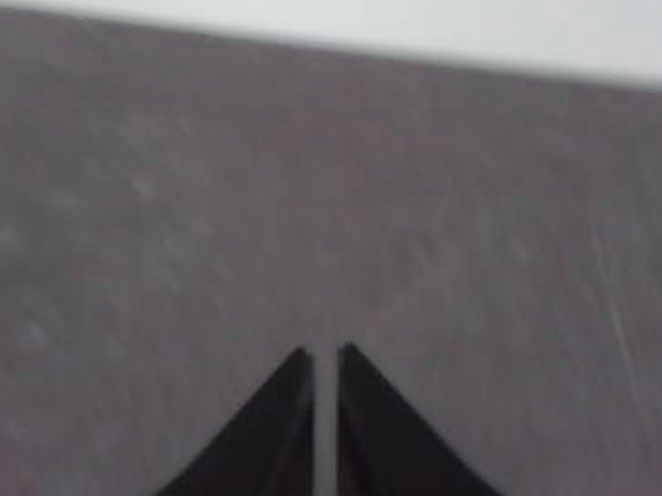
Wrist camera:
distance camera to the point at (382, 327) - 16.4 in
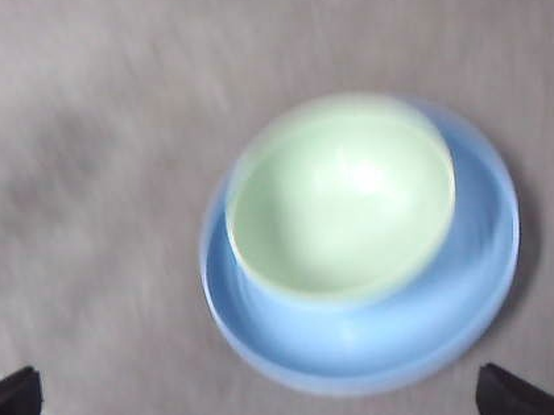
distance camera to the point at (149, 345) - 16.2 in
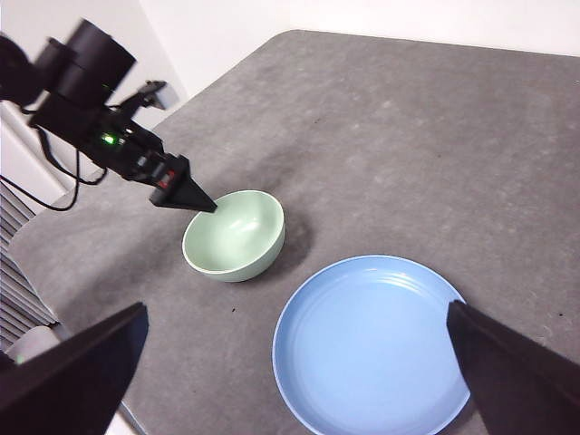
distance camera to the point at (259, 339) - 18.0 in
